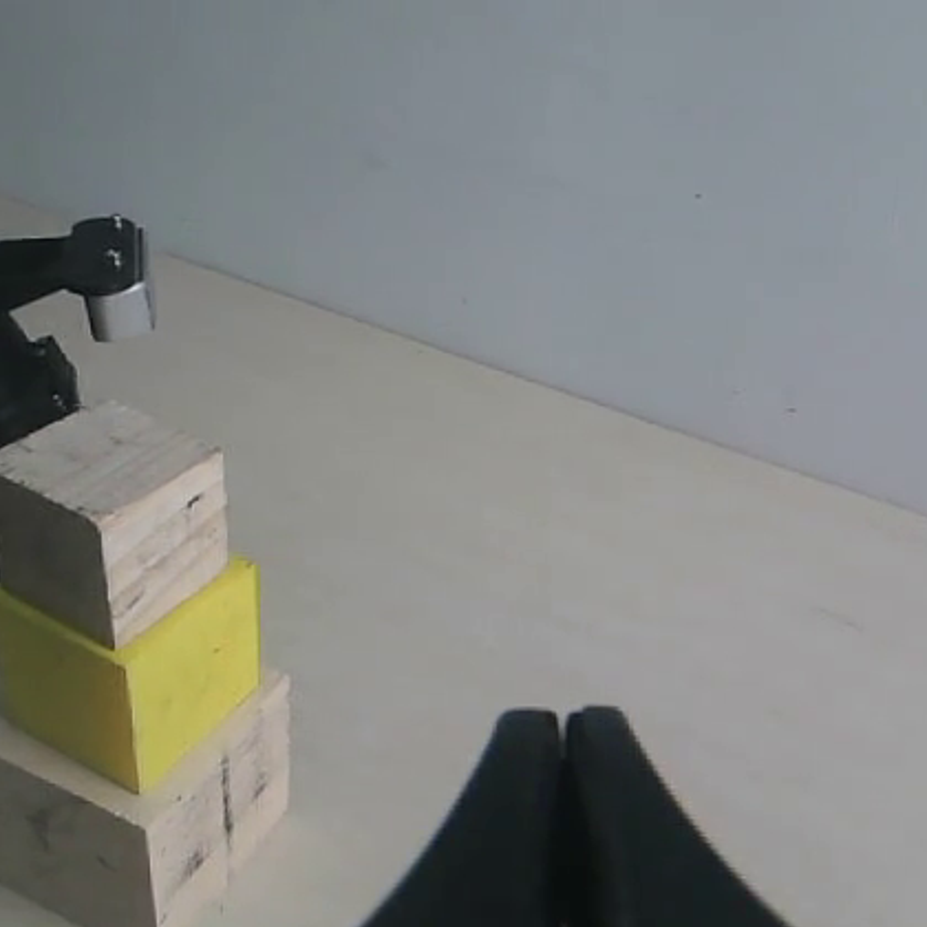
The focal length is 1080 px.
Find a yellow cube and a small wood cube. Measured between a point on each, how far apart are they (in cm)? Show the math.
Yellow cube: at (126, 707), depth: about 34.2 cm
Small wood cube: at (107, 502), depth: about 31.4 cm
Gap in the image plane: about 6.5 cm
Depth gap = 34.2 - 31.4 = 2.8 cm
Distance = sqrt(gap in the image plane^2 + depth gap^2) = sqrt(6.5^2 + 2.8^2) = 7.1 cm
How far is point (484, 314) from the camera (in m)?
0.78
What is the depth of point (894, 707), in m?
0.57
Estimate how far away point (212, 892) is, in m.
0.42
